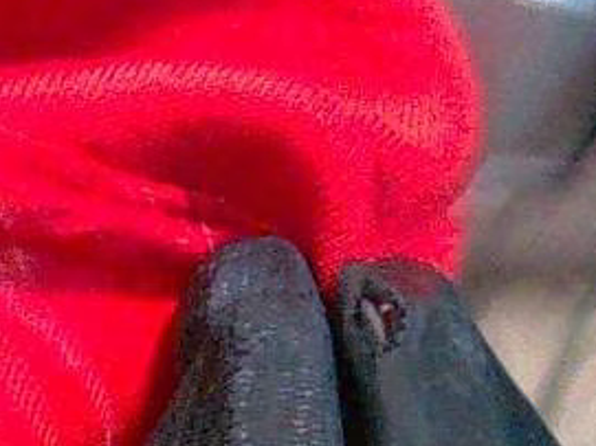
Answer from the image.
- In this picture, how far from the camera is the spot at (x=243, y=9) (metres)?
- 0.101m
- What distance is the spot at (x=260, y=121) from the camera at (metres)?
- 0.093m
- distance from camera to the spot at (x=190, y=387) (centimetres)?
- 7.0cm
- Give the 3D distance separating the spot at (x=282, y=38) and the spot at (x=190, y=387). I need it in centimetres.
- 4.6cm
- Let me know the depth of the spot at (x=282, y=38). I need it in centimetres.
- 10.1cm
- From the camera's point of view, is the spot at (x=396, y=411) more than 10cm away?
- no
